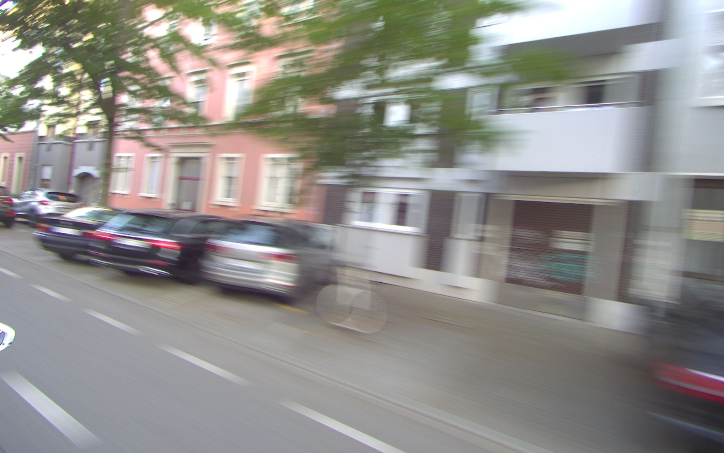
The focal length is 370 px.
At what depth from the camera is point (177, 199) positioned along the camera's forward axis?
1788cm

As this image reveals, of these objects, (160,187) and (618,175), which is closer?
(618,175)

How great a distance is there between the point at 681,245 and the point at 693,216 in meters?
0.63

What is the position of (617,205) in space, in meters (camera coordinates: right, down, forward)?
(5.75, -0.67, 8.41)

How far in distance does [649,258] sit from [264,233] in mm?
8028

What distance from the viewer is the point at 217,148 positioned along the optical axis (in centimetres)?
1584

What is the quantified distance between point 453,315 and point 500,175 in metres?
3.99

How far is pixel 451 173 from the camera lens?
412 inches

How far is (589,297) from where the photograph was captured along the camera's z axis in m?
8.66

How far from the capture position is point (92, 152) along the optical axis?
21.8 meters

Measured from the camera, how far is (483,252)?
32.7ft

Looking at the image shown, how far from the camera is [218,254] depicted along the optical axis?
6.80 m

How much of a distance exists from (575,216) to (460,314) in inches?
145

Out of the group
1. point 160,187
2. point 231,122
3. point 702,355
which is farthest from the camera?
point 160,187

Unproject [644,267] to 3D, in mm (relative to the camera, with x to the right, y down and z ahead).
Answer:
(6106, 643, 8083)

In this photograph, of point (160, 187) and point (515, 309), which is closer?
point (515, 309)

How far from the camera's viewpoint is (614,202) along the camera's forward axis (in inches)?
332

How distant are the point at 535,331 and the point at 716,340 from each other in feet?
15.9

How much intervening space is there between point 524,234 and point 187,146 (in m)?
14.7

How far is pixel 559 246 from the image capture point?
29.6 ft

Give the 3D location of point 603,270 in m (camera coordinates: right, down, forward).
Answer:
(5.47, 0.75, 8.51)

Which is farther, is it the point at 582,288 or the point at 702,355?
the point at 582,288

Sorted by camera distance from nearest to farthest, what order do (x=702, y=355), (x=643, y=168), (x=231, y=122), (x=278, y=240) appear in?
1. (x=702, y=355)
2. (x=278, y=240)
3. (x=231, y=122)
4. (x=643, y=168)
